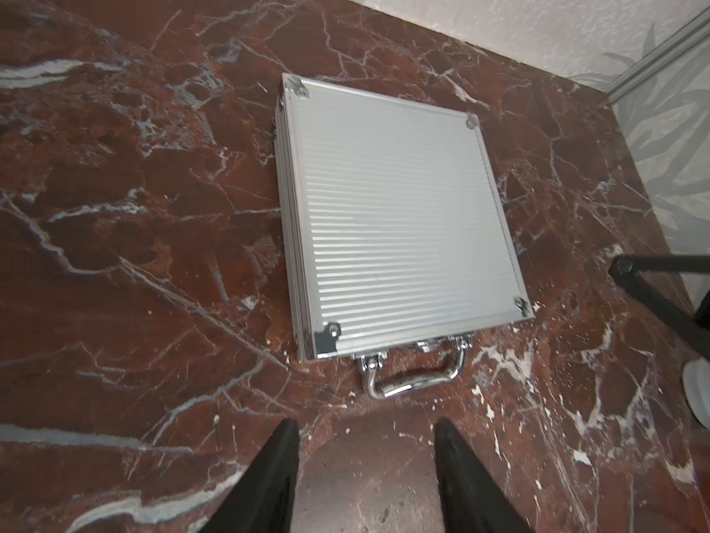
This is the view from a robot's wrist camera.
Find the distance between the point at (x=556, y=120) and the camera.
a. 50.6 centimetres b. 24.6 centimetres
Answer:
a.
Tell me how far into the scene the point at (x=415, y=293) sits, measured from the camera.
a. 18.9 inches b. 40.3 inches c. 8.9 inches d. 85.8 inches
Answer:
c.
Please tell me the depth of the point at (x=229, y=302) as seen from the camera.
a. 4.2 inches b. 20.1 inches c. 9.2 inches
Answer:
c.
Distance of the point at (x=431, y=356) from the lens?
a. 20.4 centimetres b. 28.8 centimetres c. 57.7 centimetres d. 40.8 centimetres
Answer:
b.
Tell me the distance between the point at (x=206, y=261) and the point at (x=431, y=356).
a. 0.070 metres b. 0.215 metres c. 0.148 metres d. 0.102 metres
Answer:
b.
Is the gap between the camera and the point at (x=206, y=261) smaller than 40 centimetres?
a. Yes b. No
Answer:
a.
